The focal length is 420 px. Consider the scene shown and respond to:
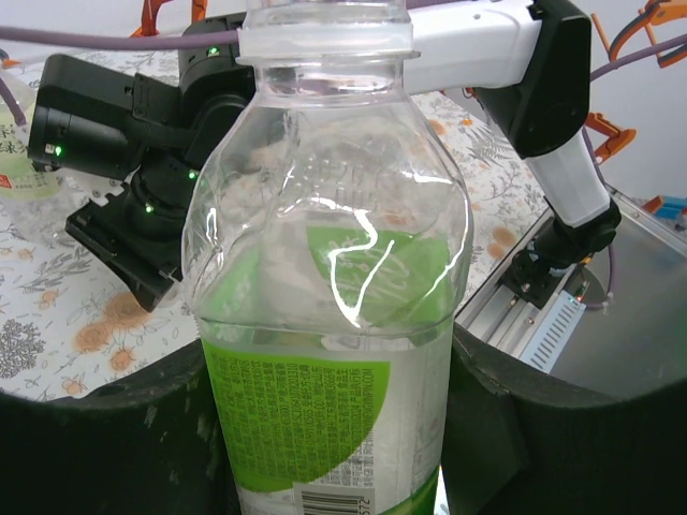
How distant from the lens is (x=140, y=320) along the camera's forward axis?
0.438m

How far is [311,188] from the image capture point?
7.4cm

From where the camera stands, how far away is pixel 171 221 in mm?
344

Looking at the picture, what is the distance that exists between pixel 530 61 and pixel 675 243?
0.670m

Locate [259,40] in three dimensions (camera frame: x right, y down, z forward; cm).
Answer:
(-1.4, -3.9, 7.4)

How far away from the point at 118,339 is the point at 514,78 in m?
0.427

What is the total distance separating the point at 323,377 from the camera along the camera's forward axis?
7.3 cm

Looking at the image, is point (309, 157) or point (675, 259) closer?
point (309, 157)

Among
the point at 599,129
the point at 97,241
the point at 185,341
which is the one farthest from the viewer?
the point at 599,129

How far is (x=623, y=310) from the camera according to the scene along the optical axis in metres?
0.623

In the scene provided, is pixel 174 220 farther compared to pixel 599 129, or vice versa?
pixel 599 129

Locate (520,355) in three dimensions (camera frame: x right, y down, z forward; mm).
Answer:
(229, 123, 530)

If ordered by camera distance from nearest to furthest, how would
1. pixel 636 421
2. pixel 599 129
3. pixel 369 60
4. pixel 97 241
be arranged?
pixel 636 421, pixel 369 60, pixel 97 241, pixel 599 129

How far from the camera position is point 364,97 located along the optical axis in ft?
0.253

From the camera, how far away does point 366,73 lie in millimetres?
75

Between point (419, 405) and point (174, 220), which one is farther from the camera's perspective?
point (174, 220)

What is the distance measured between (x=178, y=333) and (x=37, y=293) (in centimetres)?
14.9

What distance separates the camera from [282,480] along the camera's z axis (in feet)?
0.275

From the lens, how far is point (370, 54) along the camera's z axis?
0.073m

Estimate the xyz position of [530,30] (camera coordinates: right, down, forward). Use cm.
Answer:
(12.7, -15.1, 27.6)

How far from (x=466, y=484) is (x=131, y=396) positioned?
2.69 inches

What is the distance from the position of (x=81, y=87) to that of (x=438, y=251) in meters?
0.270

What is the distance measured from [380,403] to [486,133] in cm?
84.9
